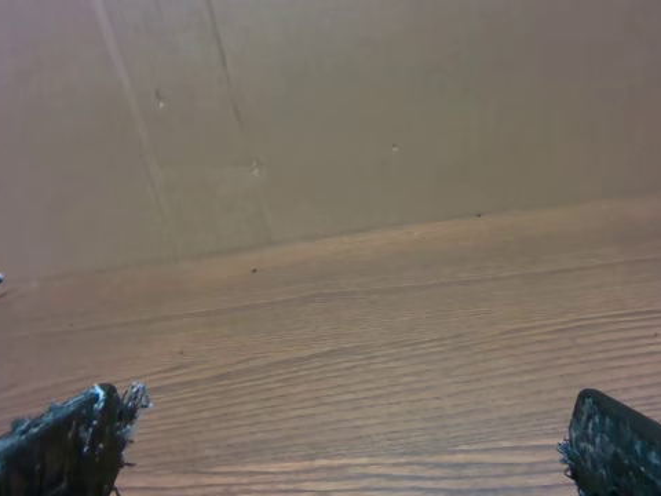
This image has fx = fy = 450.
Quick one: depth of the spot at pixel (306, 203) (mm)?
Roughly 631 mm from the viewpoint.

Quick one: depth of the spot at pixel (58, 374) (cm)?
Maybe 47.4 cm.

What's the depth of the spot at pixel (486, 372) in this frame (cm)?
I'd estimate 34.7 cm.

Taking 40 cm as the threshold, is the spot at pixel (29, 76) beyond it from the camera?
Yes

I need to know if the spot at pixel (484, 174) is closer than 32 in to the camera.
Yes

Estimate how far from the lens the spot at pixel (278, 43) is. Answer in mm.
I'd estimate 550 mm.

